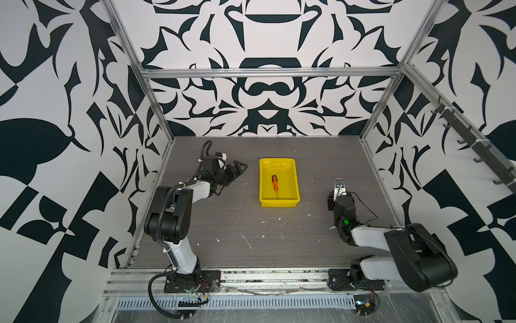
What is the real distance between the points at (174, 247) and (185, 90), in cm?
78.8
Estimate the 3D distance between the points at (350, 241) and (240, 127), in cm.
83.6
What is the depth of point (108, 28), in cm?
78.7
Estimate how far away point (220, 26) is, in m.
0.819
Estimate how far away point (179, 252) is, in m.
0.559
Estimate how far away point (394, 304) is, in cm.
70.6
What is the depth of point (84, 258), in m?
0.655
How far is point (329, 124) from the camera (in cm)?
122.5
